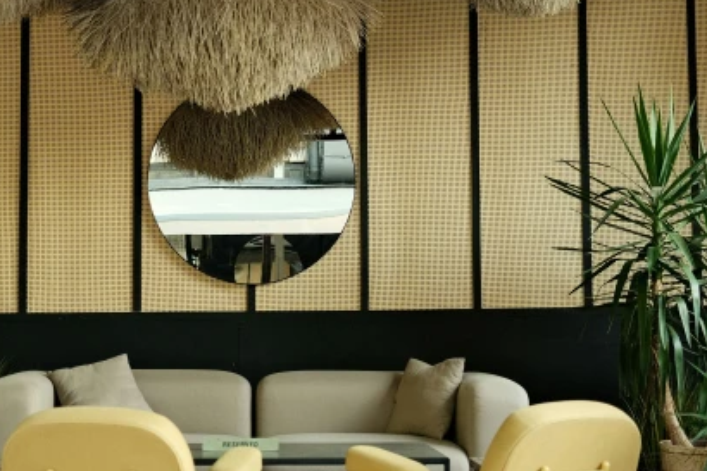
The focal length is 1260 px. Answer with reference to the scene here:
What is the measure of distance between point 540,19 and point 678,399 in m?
2.39

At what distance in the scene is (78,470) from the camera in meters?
4.01

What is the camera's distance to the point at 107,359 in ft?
22.8

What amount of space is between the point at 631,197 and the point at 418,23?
1872mm

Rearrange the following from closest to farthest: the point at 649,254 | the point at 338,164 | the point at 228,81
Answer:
1. the point at 228,81
2. the point at 649,254
3. the point at 338,164

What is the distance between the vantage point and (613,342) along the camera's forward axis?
7.27 m

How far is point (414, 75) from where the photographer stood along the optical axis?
736cm

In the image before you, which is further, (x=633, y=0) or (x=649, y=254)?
(x=633, y=0)

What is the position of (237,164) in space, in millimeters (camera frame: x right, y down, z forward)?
(-666, -405, 7179)

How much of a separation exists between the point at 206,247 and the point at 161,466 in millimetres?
3275

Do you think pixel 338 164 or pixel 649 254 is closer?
pixel 649 254

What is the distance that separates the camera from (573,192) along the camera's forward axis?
6.34 metres

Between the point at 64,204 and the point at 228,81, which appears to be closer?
the point at 228,81

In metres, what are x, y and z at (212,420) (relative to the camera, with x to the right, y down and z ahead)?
(-0.74, 0.97, 6.63)

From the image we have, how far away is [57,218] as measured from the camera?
283 inches

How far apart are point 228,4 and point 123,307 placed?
8.92 ft

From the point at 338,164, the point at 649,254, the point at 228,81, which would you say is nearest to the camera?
the point at 228,81

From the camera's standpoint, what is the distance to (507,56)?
24.3 ft

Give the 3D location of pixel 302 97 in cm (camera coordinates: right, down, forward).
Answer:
(-29, -80, 726)

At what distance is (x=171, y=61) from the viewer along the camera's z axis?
5.10 m

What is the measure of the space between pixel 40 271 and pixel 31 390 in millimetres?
1336

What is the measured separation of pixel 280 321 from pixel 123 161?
1296 mm

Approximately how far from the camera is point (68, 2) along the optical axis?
6.22 meters
